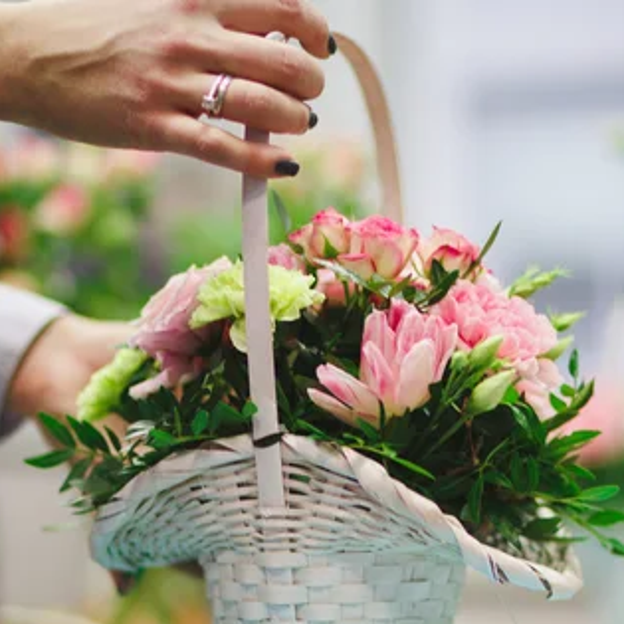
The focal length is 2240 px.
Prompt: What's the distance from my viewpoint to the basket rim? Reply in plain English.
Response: About 92.5 cm.

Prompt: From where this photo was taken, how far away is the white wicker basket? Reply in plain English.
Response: Depth: 96.2 cm.

